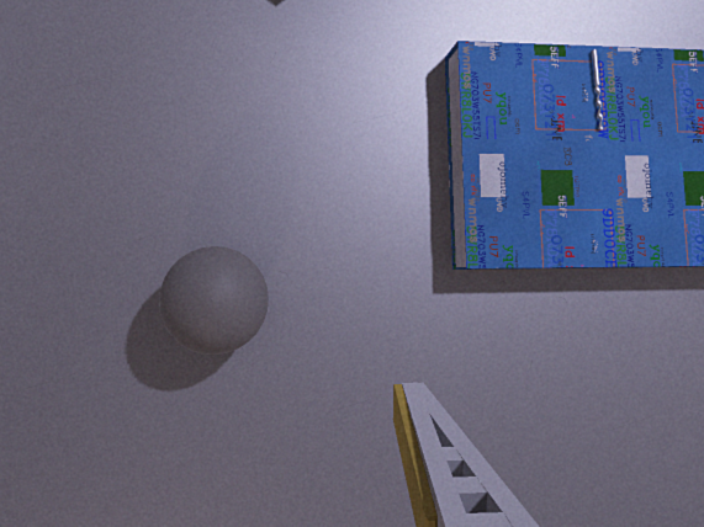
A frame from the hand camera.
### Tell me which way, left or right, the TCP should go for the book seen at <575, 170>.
It's right for the book seen at <575, 170>.

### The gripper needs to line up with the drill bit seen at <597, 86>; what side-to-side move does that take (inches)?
7.7 in to the right, more or less.

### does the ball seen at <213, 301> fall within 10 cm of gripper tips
nope

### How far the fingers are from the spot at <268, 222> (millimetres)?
I estimate 215 mm.

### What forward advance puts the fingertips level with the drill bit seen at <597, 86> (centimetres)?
About 23.6 cm along the axis.

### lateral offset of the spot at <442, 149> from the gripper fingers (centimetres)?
I'd say 10.7 cm to the right.

